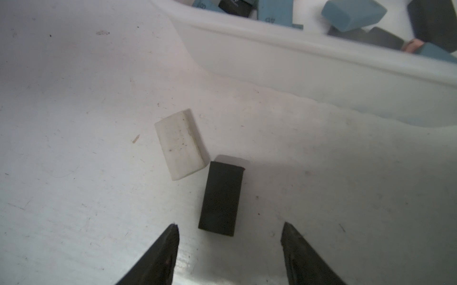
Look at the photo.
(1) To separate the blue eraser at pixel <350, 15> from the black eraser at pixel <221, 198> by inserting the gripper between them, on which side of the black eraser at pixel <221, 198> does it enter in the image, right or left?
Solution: right
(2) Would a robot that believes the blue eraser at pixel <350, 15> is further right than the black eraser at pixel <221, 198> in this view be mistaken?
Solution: no
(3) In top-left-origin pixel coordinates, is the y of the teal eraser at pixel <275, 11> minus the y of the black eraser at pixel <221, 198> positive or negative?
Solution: negative
